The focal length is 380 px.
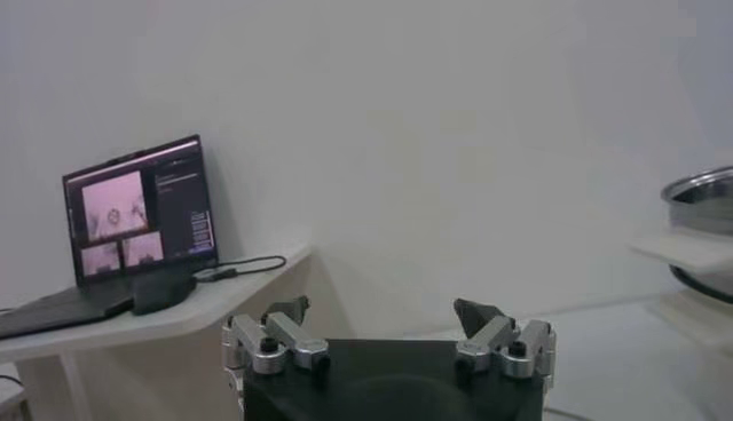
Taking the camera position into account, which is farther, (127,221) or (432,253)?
(127,221)

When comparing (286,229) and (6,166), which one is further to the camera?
(6,166)

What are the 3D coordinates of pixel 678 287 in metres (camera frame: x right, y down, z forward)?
(0.493, 0.120, 0.593)

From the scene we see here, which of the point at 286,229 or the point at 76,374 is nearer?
the point at 286,229

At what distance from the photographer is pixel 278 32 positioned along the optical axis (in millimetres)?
693

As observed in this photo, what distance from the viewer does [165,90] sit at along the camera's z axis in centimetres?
76.3

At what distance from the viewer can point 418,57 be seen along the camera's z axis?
0.642m

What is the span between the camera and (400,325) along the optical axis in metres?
0.705

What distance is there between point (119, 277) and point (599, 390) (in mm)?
846

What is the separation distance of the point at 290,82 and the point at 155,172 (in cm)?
32.9

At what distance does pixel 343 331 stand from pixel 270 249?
21.3 cm

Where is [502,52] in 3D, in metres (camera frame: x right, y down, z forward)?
(0.218, -0.261, 0.611)

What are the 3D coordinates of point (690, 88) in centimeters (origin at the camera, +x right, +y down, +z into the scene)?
(48.1, -18.5, 55.8)

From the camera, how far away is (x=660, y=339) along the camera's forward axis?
494 mm

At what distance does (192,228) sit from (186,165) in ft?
0.409

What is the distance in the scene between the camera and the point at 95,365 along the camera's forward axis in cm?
88.0

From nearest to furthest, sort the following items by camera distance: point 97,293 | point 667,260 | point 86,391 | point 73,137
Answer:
point 667,260, point 97,293, point 73,137, point 86,391

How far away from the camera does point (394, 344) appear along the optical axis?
0.170 m

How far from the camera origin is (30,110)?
84.2 centimetres

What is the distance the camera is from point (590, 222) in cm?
61.2

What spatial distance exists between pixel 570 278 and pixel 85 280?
3.120ft

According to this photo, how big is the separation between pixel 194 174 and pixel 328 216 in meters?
0.276

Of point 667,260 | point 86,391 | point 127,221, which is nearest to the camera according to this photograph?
point 667,260
